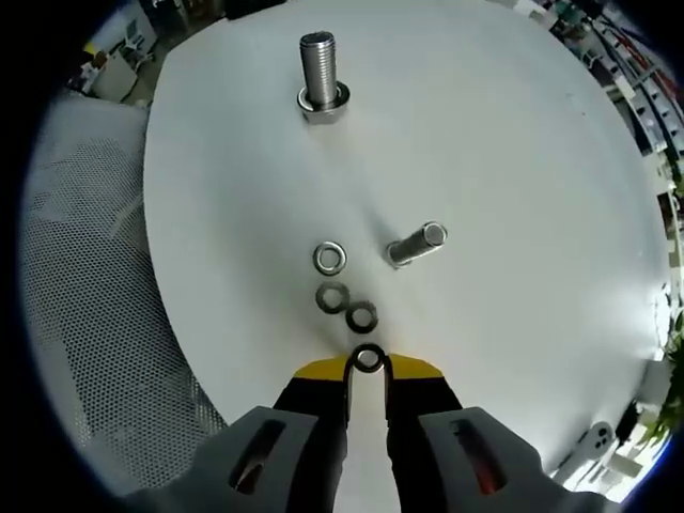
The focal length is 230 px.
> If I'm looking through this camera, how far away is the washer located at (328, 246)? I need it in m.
0.134 m.
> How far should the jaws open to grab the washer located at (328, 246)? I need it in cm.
1.9 cm
